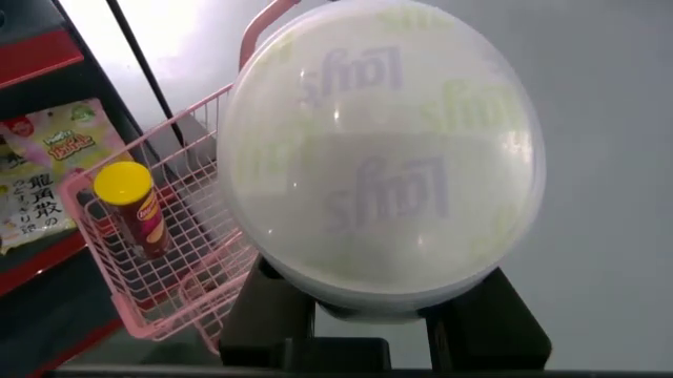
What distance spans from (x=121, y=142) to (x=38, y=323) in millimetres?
658

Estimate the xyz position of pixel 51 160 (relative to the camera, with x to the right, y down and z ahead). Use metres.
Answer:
(-0.548, -0.064, 0.689)

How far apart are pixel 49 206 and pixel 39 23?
445mm

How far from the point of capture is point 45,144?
0.670 m

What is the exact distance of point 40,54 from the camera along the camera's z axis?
0.449m

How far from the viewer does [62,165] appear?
0.705m

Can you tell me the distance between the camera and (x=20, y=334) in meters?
0.980

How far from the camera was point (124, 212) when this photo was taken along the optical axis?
0.489 meters

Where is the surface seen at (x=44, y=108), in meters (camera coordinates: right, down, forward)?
(-0.534, -0.157, 0.656)

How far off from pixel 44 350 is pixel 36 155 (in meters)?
0.629

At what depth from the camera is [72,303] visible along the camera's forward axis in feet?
3.352

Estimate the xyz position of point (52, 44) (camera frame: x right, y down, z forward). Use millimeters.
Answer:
(-358, -191, 451)

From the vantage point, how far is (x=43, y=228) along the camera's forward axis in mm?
724

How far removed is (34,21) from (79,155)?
1.063 ft

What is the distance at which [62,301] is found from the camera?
102.0 centimetres

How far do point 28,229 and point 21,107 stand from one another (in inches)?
9.88

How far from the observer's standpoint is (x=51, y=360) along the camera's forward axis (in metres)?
0.961
